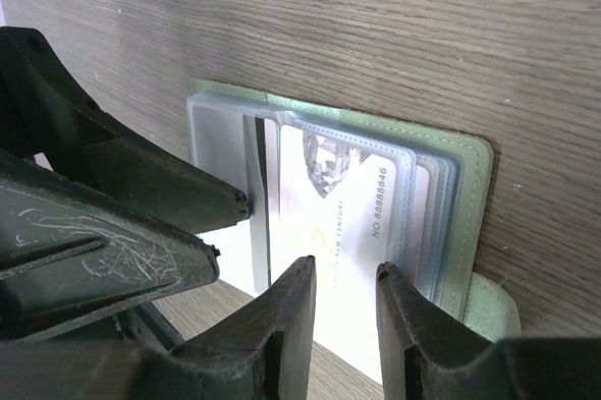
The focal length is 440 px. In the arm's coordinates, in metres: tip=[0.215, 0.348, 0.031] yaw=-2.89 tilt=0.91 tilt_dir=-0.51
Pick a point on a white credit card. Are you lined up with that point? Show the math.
White credit card: at (335, 181)
Where the gripper would land, going straight down: (362, 263)
Error right in the picture ≈ -0.011 m
Error up in the picture ≈ 0.029 m
Picture right, in the arm's axes = (cos(yaw), sin(yaw)) = (cos(-2.89), sin(-2.89)) = (-0.969, -0.249)
Picture up, in the arm's axes = (-sin(yaw), cos(yaw)) = (0.249, -0.969)
Move = error right × picture right + error up × picture up = -0.011 × (-0.969, -0.249) + 0.029 × (0.249, -0.969) = (0.018, -0.025) m
Target = tip + move = (0.215, 0.348) + (0.018, -0.025) = (0.233, 0.323) m
Length of the move = √(0.018² + (-0.025)²) = 0.031 m
Lined up (within 0.02 m)? 0.031 ≥ 0.02, so no
